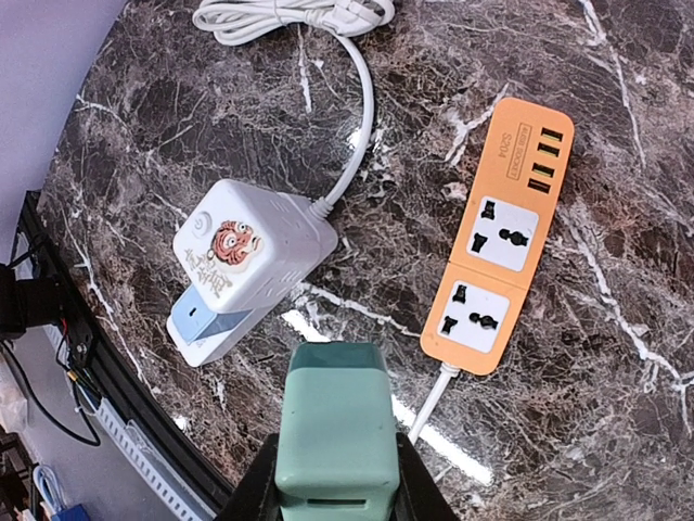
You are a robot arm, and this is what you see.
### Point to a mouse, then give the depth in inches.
no mouse visible

